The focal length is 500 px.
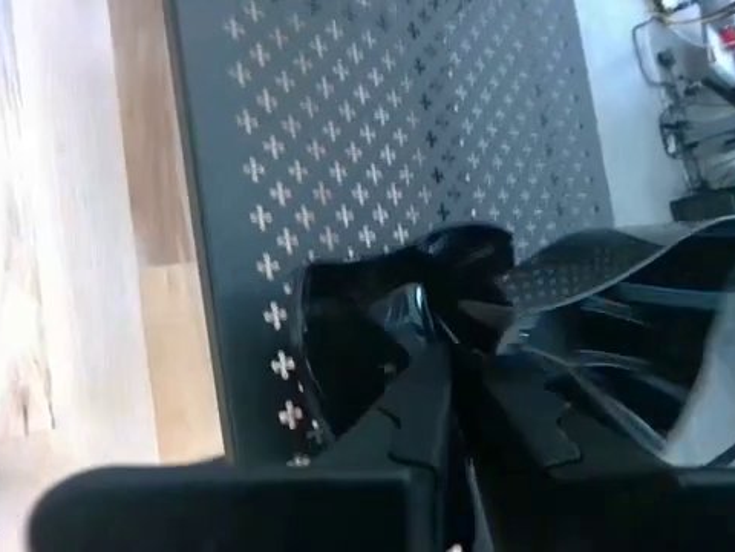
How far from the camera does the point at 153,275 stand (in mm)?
289

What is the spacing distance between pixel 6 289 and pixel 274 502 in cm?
27.4

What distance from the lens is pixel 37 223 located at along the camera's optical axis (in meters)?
0.264

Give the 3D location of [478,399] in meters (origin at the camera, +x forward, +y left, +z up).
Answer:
(0.088, -0.020, -0.022)

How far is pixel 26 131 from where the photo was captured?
0.877ft

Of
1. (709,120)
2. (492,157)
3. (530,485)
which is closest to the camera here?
(530,485)

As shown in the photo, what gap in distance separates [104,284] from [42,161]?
6.9cm

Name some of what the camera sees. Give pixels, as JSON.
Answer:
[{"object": "plate", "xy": [377, 331]}]

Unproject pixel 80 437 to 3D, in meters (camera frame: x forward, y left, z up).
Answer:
(0.260, 0.143, -0.081)

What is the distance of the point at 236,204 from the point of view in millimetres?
160

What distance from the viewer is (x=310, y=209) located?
174 mm

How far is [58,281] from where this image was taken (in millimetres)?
265

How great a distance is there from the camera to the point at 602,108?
2156 millimetres

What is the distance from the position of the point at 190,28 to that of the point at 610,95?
247.2 centimetres

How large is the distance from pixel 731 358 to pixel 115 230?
3007mm

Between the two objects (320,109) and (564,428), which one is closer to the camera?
(564,428)

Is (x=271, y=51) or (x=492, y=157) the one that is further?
(x=492, y=157)

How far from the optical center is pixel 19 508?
0.244m
